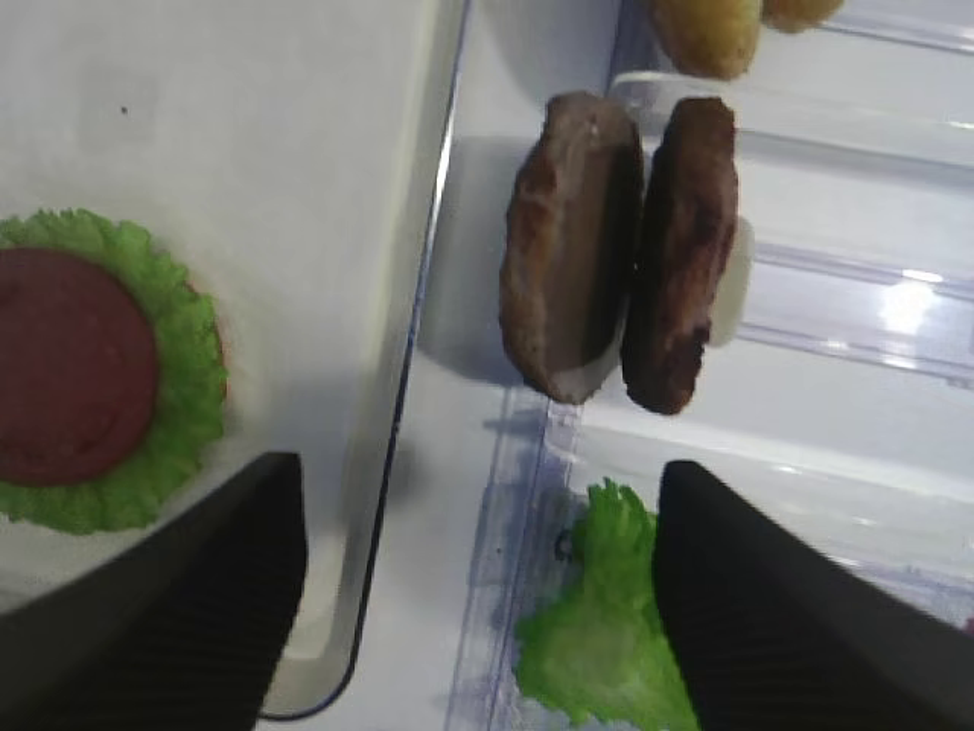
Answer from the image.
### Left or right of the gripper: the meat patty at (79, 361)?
left

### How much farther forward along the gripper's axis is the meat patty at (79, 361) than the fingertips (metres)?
0.138

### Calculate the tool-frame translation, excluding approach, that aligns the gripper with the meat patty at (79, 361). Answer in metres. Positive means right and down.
[-0.143, 0.035]

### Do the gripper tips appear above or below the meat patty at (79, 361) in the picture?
below

